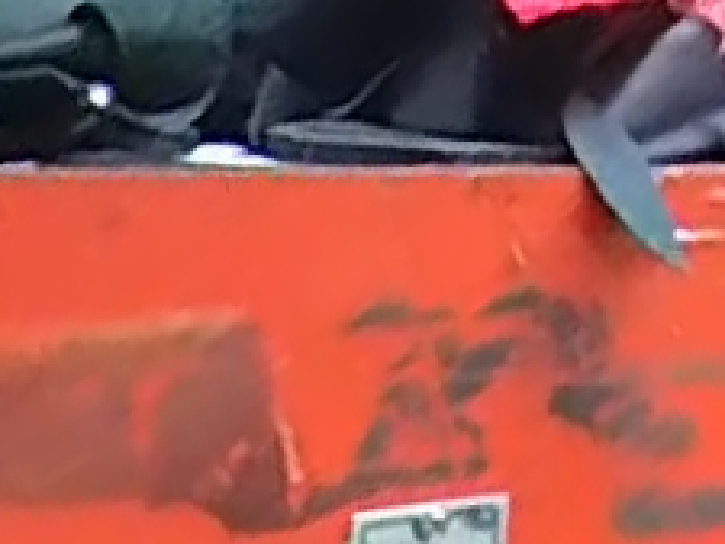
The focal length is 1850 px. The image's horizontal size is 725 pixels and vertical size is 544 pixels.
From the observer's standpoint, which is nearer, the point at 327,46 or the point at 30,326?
the point at 30,326

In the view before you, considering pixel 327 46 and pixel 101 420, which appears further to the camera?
pixel 327 46

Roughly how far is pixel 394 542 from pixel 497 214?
111mm

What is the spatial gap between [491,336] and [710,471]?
0.391 feet

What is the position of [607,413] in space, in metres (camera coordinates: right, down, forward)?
(0.085, 0.049, 0.637)

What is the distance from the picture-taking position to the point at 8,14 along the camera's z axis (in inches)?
24.50

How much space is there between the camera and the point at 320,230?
57.0 centimetres

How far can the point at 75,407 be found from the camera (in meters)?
0.537

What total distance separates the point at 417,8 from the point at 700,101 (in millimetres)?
113

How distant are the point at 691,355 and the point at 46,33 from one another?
0.239 metres

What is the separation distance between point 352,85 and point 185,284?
0.149 meters

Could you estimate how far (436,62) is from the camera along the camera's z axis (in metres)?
0.655

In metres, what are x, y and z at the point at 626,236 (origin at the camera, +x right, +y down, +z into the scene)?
(0.087, -0.012, 0.607)

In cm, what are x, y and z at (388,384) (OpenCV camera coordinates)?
(0.8, 3.6, 59.4)

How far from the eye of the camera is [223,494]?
562mm

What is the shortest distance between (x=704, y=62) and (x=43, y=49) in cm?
23.4

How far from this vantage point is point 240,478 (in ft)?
1.852

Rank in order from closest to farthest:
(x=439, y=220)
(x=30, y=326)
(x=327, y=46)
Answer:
1. (x=30, y=326)
2. (x=439, y=220)
3. (x=327, y=46)

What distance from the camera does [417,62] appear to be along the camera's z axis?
2.163ft

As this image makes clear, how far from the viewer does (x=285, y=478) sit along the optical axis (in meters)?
0.571

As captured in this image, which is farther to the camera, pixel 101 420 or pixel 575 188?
pixel 575 188

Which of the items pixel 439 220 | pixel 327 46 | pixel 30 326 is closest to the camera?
pixel 30 326

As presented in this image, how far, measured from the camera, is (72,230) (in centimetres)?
52.6
